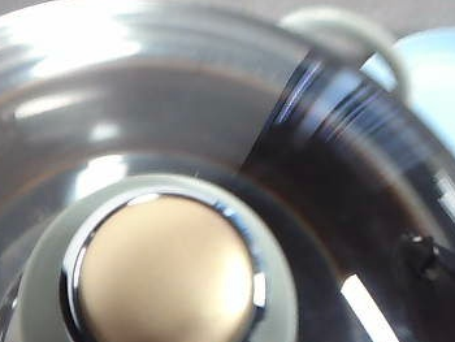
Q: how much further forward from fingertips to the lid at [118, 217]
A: Approximately 0.006 m.
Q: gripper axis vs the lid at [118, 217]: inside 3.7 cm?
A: Yes.
